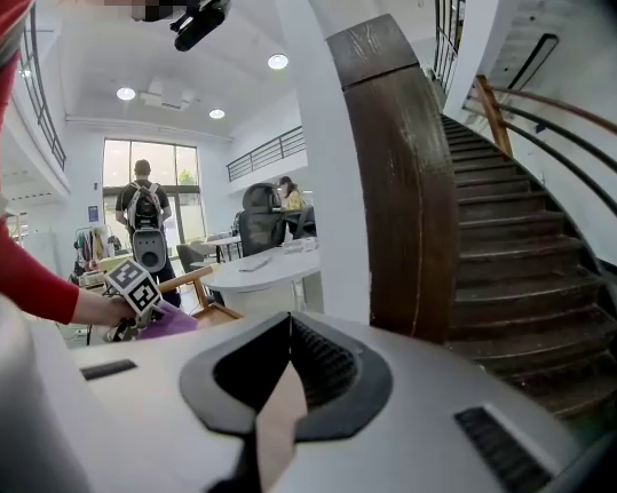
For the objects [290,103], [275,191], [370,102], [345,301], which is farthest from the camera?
[290,103]

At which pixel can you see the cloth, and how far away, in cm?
(167, 323), 32.4 cm

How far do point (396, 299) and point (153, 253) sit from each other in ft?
5.849

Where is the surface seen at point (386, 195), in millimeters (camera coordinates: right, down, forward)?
(119, -76, 247)

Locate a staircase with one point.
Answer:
[507,236]

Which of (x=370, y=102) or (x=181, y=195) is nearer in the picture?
(x=370, y=102)

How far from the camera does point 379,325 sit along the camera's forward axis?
0.291 metres

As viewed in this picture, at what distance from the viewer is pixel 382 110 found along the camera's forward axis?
21.0 centimetres

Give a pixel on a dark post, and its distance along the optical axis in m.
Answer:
(398,166), 0.225 m

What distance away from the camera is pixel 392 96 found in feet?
0.644

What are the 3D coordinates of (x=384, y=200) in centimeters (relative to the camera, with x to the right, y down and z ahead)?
(11.6, -6.8, 25.0)

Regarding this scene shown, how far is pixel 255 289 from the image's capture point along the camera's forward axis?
490 mm

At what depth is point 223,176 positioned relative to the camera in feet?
18.085

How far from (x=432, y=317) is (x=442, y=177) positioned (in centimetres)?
20.8

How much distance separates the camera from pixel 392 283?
0.267 metres

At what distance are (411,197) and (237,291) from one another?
18.90 inches

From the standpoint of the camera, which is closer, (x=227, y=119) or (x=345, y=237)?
(x=345, y=237)

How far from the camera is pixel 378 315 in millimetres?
290

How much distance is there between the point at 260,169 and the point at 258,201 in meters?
4.727

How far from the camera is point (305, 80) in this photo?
10.23 inches
